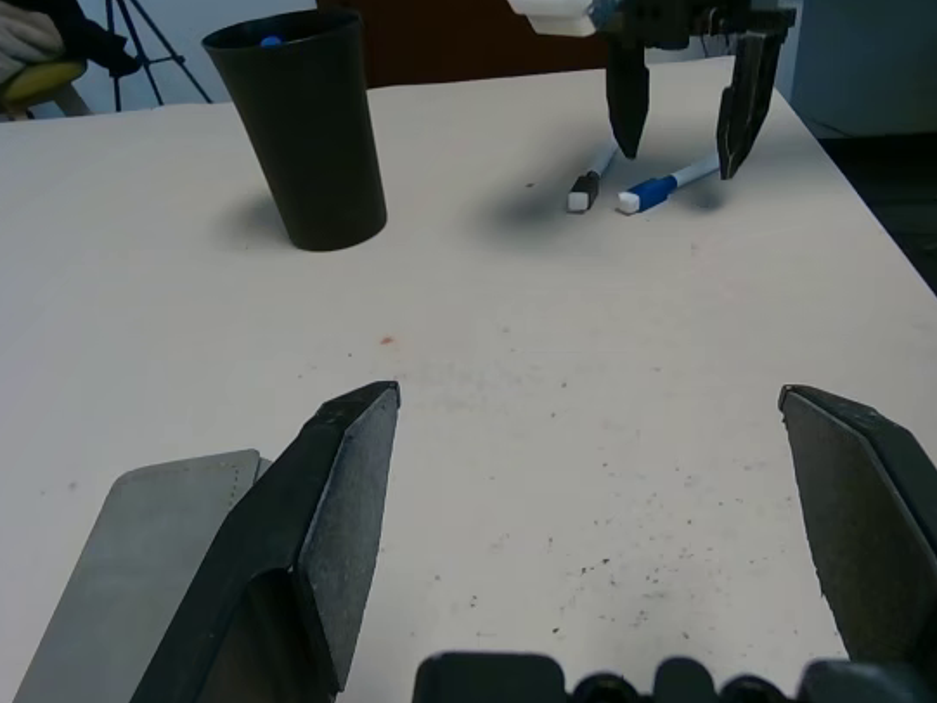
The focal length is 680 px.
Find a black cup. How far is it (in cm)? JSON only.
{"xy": [291, 68], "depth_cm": 31.3}
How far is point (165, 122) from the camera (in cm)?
62.6
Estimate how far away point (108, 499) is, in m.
0.211
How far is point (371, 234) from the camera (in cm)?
38.8
